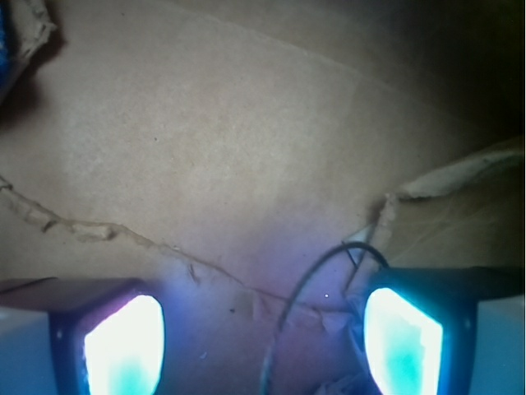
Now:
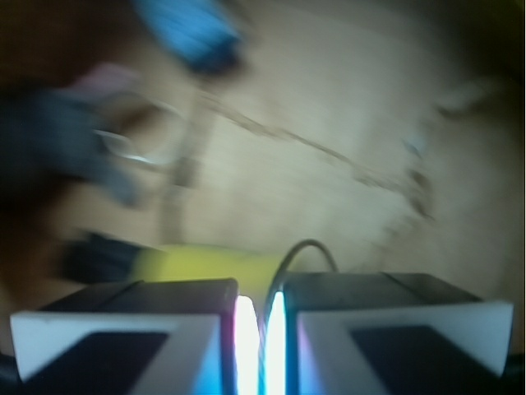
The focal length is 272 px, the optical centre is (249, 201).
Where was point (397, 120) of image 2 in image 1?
[330, 192]
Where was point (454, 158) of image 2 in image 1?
[429, 257]
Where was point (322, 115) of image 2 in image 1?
[190, 186]
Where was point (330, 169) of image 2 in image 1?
[210, 288]
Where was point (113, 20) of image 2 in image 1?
out of view
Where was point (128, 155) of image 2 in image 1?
out of view
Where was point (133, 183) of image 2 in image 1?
out of view
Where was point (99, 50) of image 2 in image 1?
out of view
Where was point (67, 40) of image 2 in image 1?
out of view
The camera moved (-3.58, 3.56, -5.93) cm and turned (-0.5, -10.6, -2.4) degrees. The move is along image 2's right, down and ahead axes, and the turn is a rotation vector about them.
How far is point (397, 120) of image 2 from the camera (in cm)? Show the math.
In image 1: (330, 192)
Lens distortion: small
With the camera's turn undone = (330, 192) rotated by (0.5, 10.6, 2.4) degrees = (389, 194)
Parallax in y = 194 - 120 = 74 px
Pixels from centre = 194 - 201 = -7 px
Depth = (focal length * move down - pixels from centre * move ahead) / parallax = (272 * 3.56 - (-7) * (-5.93)) / 74 = (968.32 - 41.51) / 74 = 926.81 / 74 = 12.5 cm
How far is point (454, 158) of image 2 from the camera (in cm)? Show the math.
In image 1: (429, 257)
Lens distortion: too large to triangulate
Depth: about 11.7 cm
